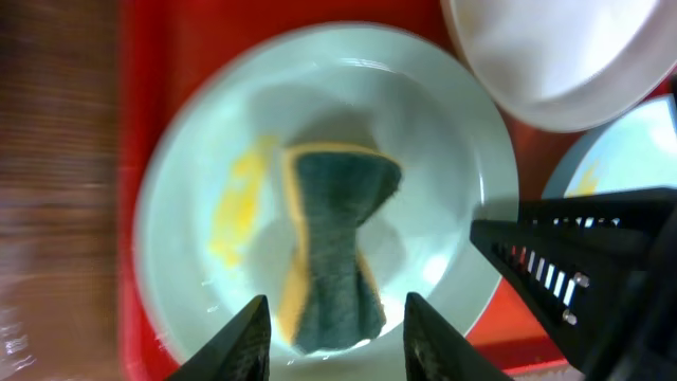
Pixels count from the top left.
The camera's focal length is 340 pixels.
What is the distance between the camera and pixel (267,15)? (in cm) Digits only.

15

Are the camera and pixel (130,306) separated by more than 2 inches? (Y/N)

Y.

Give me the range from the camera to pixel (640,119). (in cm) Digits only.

22

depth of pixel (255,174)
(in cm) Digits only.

16

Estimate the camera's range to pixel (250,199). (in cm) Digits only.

16

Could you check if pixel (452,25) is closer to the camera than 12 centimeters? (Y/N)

N.

